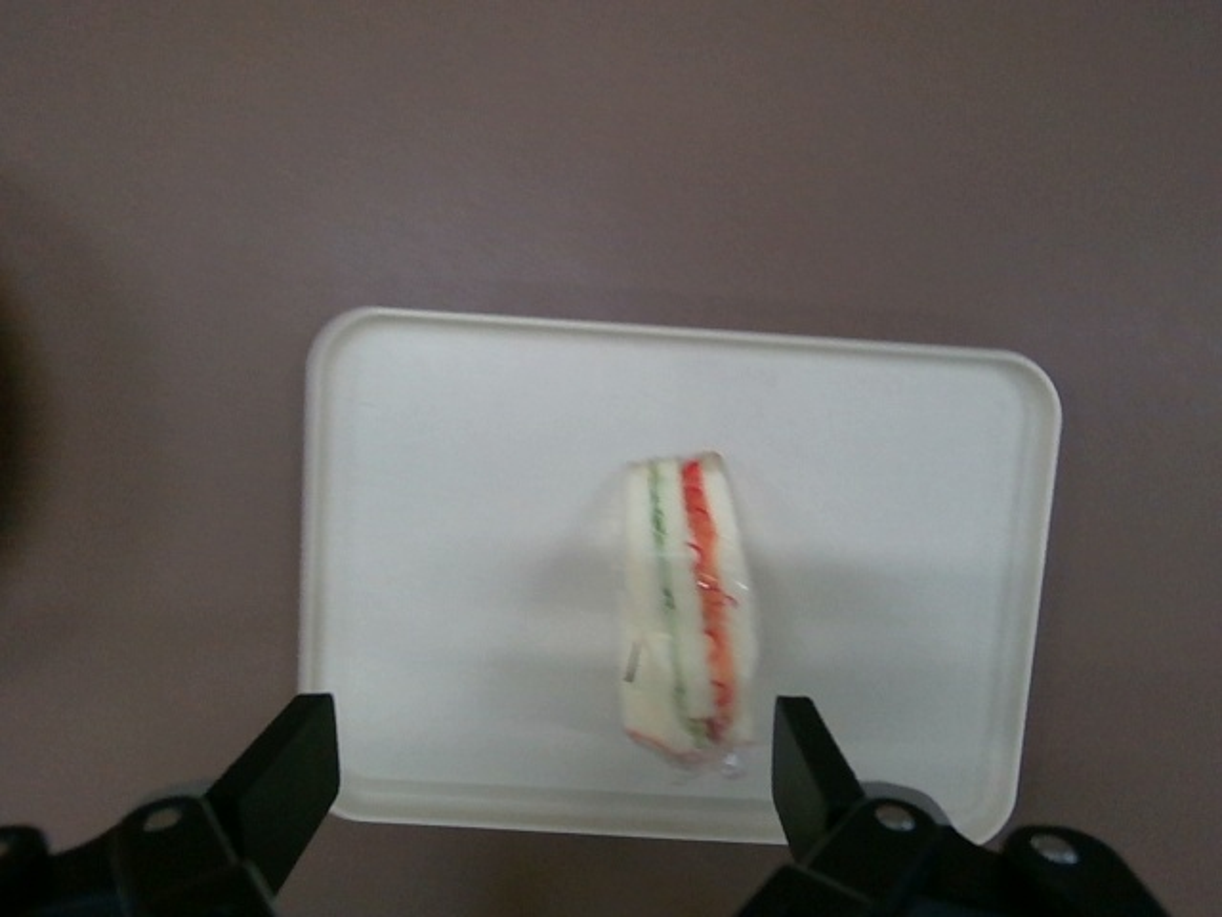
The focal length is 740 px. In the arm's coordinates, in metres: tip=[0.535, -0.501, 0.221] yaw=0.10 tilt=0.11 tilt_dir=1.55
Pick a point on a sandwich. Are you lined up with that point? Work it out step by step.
Sandwich: pixel (684, 602)
Going straight down, the gripper lands at: (585, 543)
Gap right in the picture ≈ 0.050 m
Gap up in the picture ≈ -0.028 m
Picture right, in the arm's axes = (cos(yaw), sin(yaw)) = (cos(0.10), sin(0.10)) = (0.995, 0.100)
Picture up, in the arm's axes = (-sin(yaw), cos(yaw)) = (-0.100, 0.995)
Move = gap right × picture right + gap up × picture up = 0.050 × (0.995, 0.100) + (-0.028) × (-0.100, 0.995) = (0.053, -0.023) m
Target = tip + move = (0.535, -0.501) + (0.053, -0.023) = (0.588, -0.524) m
Length of the move = √(0.053² + (-0.023)²) = 0.058 m
Lined up (within 0.02 m)? 0.058 ≥ 0.02, so no
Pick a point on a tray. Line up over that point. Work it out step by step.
Tray: pixel (440, 440)
Going straight down, the gripper lands at: (585, 543)
Gap right in the picture ≈ -0.074 m
Gap up in the picture ≈ 0.055 m
Picture right, in the arm's axes = (cos(yaw), sin(yaw)) = (cos(0.10), sin(0.10)) = (0.995, 0.100)
Picture up, in the arm's axes = (-sin(yaw), cos(yaw)) = (-0.100, 0.995)
Move = gap right × picture right + gap up × picture up = -0.074 × (0.995, 0.100) + 0.055 × (-0.100, 0.995) = (-0.079, 0.047) m
Target = tip + move = (0.535, -0.501) + (-0.079, 0.047) = (0.456, -0.454) m
Length of the move = √((-0.079)² + 0.047²) = 0.092 m
Lined up to begin with (within 0.02 m)? 0.092 ≥ 0.02, so no
